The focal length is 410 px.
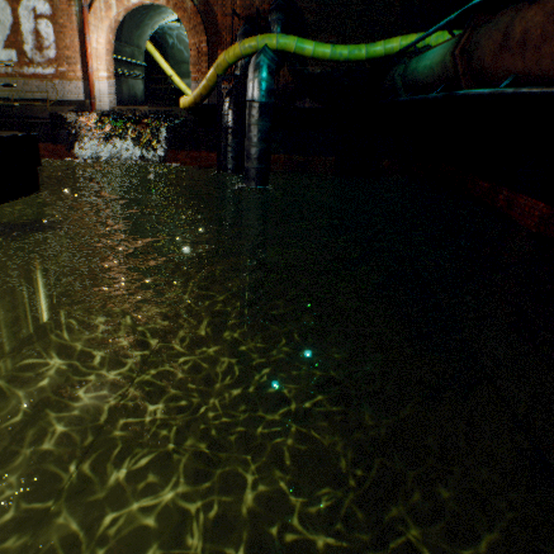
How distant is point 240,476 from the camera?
7.04m

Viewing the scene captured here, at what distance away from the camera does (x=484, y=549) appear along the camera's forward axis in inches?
235

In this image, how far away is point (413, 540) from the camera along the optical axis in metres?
6.22

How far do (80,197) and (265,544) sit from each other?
11904mm

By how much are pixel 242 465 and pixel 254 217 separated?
561 centimetres

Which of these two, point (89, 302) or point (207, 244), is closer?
point (89, 302)

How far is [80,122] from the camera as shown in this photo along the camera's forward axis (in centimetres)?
1258

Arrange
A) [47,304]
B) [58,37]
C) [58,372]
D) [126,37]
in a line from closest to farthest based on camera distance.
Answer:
[58,372] < [47,304] < [58,37] < [126,37]

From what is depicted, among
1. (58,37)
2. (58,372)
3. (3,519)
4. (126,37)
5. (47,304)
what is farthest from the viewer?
(126,37)

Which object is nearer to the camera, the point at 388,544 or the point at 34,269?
the point at 388,544

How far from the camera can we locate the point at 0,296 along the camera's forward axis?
7.64 meters

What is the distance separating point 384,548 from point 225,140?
9.99 meters

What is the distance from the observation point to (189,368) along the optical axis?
984 cm

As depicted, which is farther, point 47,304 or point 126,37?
point 126,37

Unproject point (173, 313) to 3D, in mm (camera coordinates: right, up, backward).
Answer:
(-3085, -1046, -11703)

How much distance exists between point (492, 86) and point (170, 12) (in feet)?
55.7

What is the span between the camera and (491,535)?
6.12 metres

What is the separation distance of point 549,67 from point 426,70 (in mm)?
3422

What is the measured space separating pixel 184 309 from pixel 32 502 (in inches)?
259

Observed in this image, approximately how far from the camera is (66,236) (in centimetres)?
1405

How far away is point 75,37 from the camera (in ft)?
44.2

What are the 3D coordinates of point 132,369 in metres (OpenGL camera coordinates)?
(-3.35, -2.10, -9.18)

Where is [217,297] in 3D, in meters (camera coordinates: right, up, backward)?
(-1.94, -0.61, -12.72)
